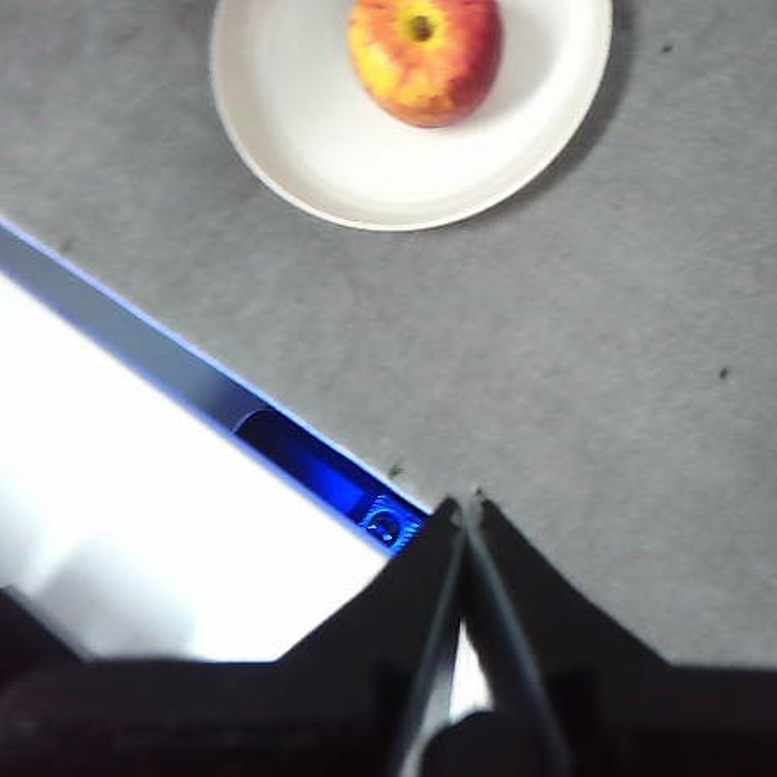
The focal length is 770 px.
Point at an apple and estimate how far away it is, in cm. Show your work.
Position in the image: (425, 34)
Edges: (348, 43), (500, 43)
Apparent span = 500 − 348 = 152 px
True span ≈ 6.8 cm
Depth = focal length × true span / apparent span = 770 × 6.8 / 152 = 34.4 cm
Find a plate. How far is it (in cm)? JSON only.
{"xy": [300, 120], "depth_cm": 40.1}
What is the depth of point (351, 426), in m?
0.379
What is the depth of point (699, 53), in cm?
38.1
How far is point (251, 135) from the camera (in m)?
0.389
